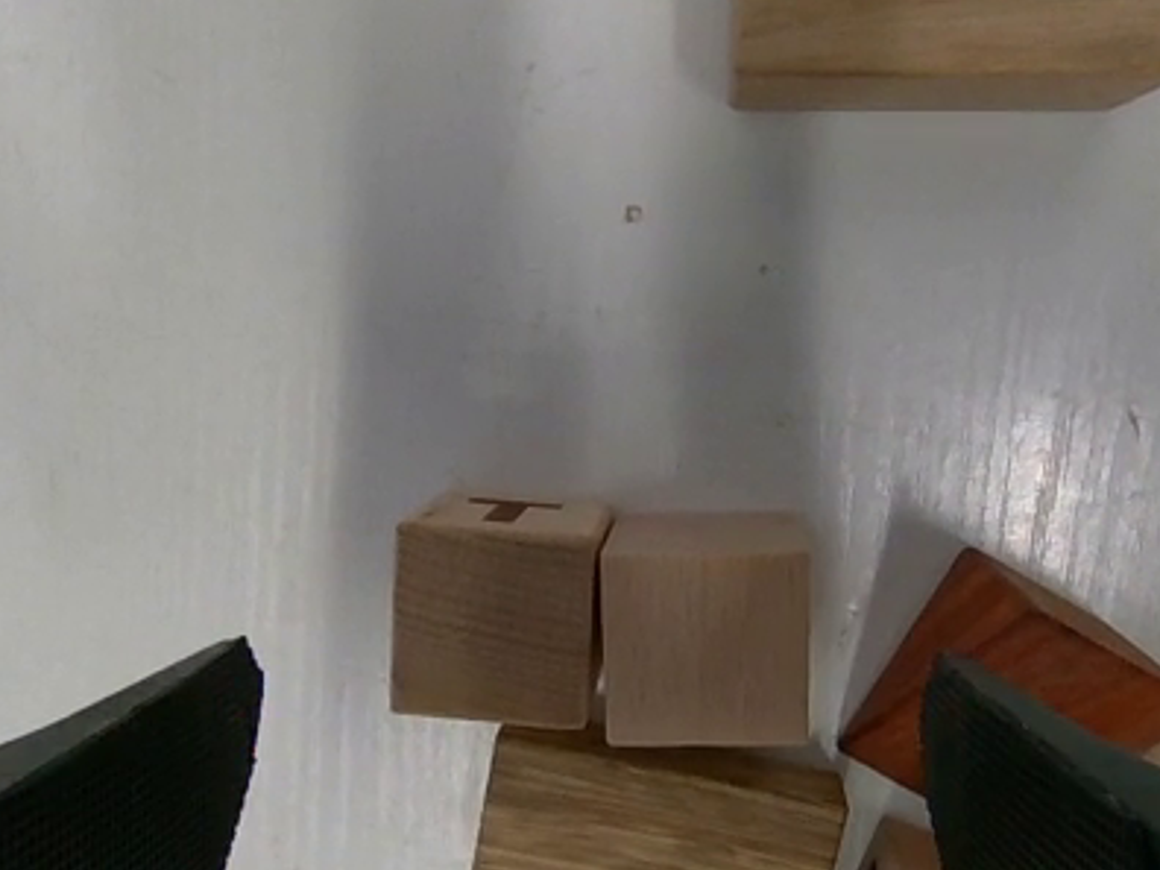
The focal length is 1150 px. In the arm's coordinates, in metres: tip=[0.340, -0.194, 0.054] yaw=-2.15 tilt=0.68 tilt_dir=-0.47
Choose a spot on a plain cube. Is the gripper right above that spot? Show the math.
Plain cube: at (493, 587)
Spot straight below the gripper: (600, 634)
Error right in the picture ≈ -0.016 m
Error up in the picture ≈ 0.006 m
Picture right, in the arm's axes = (cos(yaw), sin(yaw)) = (cos(-2.15), sin(-2.15)) = (-0.547, -0.837)
Picture up, in the arm's axes = (-sin(yaw), cos(yaw)) = (0.837, -0.547)
Move = error right × picture right + error up × picture up = -0.016 × (-0.547, -0.837) + 0.006 × (0.837, -0.547) = (0.014, 0.010) m
Target = tip + move = (0.340, -0.194) + (0.014, 0.010) = (0.354, -0.184) m
Length of the move = √(0.014² + 0.010²) = 0.017 m
Lined up (within 0.02 m)? 0.017 < 0.02, so yes
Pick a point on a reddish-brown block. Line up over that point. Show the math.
Reddish-brown block: at (988, 616)
Spot straight below the gripper: (600, 634)
Error right in the picture ≈ 0.057 m
Error up in the picture ≈ 0.000 m
Picture right, in the arm's axes = (cos(yaw), sin(yaw)) = (cos(-2.15), sin(-2.15)) = (-0.547, -0.837)
Picture up, in the arm's axes = (-sin(yaw), cos(yaw)) = (0.837, -0.547)
Move = error right × picture right + error up × picture up = 0.057 × (-0.547, -0.837) + 0.000 × (0.837, -0.547) = (-0.031, -0.048) m
Target = tip + move = (0.340, -0.194) + (-0.031, -0.048) = (0.309, -0.242) m
Length of the move = √((-0.031)² + (-0.048)²) = 0.057 m
Lined up before the move (within 0.02 m)? 0.057 ≥ 0.02, so no
